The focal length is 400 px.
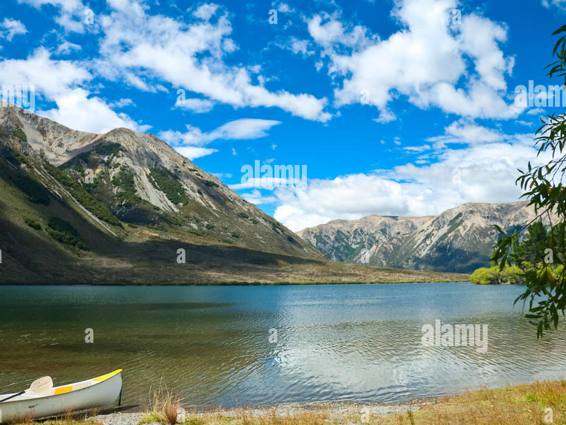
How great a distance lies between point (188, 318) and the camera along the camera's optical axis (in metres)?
52.5

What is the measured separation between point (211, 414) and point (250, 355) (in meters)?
15.1

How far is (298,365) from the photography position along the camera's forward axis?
27.7 metres

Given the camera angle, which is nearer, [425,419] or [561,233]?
[561,233]

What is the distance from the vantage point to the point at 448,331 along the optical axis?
4475 centimetres

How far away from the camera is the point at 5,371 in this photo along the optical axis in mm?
23619

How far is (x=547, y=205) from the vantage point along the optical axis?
6.76 m

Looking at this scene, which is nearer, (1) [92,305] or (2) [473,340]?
(2) [473,340]

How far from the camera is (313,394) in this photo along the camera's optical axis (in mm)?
21246

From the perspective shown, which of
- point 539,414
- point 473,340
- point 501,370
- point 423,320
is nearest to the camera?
point 539,414

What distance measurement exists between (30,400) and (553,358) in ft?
106

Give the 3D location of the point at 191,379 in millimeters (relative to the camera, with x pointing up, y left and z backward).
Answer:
(-9851, 5468, -23576)

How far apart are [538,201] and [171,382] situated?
21749mm

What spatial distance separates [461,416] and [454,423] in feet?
4.48

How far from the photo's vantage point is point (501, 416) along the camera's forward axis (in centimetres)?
1323

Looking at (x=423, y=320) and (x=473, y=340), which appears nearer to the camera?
(x=473, y=340)

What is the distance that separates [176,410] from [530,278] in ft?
41.6

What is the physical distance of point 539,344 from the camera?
115 feet

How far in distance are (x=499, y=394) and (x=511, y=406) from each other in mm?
3432

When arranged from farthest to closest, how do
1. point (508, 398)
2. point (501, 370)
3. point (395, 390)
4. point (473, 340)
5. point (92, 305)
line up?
point (92, 305)
point (473, 340)
point (501, 370)
point (395, 390)
point (508, 398)

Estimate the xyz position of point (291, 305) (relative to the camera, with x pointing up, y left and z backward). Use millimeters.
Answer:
(-18146, -1493, -78602)

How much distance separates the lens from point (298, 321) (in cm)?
5379

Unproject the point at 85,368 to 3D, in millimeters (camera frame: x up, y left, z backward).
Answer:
(-9966, 12675, -25259)
